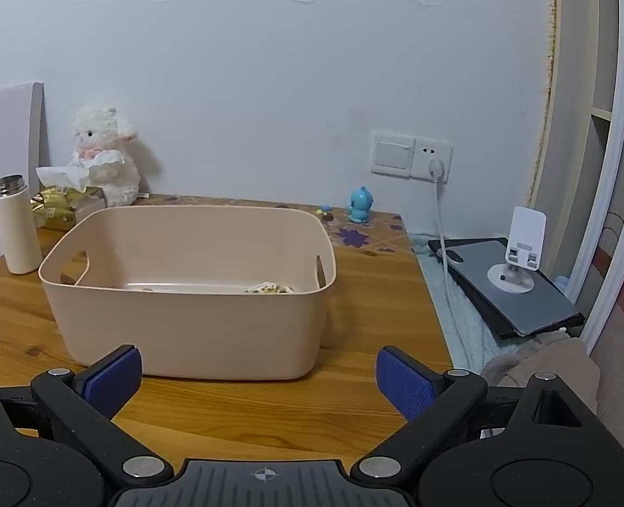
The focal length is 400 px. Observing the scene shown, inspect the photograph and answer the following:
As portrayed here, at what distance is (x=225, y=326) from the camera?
13.41 inches

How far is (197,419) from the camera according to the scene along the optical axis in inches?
13.42

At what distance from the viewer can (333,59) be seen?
733mm

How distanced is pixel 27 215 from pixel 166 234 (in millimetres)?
244

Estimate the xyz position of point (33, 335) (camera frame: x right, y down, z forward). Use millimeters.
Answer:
(-343, 104, 402)

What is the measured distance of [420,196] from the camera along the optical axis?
0.86 meters

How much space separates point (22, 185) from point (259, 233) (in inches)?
14.92

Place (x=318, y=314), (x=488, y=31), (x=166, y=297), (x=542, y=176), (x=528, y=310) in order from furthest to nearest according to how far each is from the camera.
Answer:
(x=542, y=176), (x=488, y=31), (x=528, y=310), (x=318, y=314), (x=166, y=297)

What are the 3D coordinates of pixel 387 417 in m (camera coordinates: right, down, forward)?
(0.077, 0.161, 0.367)

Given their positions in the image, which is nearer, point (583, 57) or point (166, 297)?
point (166, 297)

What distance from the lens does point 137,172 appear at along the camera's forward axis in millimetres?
850

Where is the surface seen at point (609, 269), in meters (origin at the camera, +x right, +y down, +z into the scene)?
(0.520, 0.027, 0.553)

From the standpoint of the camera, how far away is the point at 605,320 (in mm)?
556

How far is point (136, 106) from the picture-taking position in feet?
2.55

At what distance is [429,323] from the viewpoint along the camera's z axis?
51.7cm

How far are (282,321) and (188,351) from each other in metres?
0.09

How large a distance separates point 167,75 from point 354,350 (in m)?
0.67

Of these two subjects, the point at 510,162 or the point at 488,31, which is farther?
the point at 510,162

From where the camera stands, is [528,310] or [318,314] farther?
[528,310]

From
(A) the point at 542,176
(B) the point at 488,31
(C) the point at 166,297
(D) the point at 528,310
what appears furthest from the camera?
(A) the point at 542,176

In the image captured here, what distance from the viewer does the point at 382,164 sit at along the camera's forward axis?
0.83m

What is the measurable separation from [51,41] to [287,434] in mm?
954

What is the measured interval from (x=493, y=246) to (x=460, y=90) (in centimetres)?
34.2
